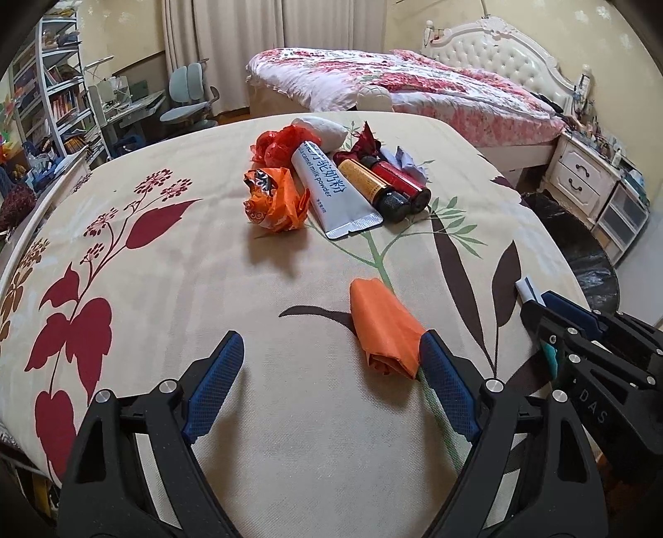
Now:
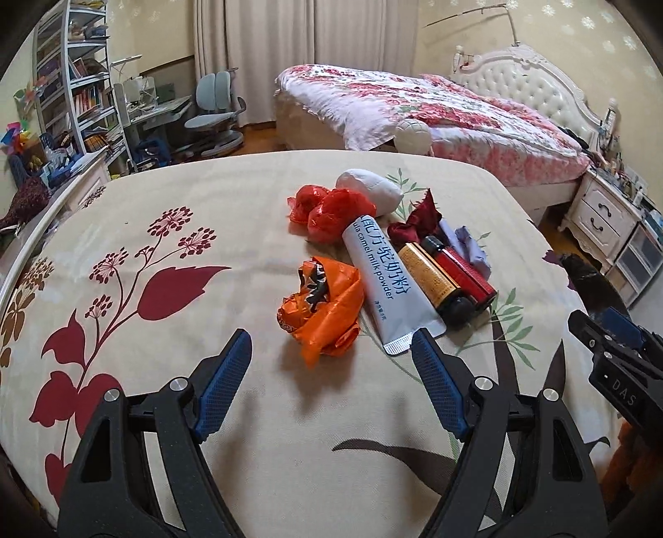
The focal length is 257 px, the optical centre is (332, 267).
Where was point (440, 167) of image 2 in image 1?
[393, 119]
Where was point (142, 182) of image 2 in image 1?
[126, 160]
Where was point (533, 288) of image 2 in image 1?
[477, 198]
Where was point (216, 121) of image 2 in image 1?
[190, 112]
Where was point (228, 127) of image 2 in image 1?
[202, 116]
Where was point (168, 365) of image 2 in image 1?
[152, 276]
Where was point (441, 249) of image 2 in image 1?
[377, 163]
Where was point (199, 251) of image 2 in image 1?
[178, 194]
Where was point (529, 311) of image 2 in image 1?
[473, 214]
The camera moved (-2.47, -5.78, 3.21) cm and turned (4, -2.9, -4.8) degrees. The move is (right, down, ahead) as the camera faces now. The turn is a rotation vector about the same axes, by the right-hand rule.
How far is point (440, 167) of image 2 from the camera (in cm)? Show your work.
Same point in image 1: (393, 119)
Lens distortion: too large to triangulate
Estimated depth ≈ 33.2 cm
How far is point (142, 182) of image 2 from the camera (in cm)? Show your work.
Same point in image 1: (126, 160)
Lens distortion: too large to triangulate
Estimated depth ≈ 32.0 cm
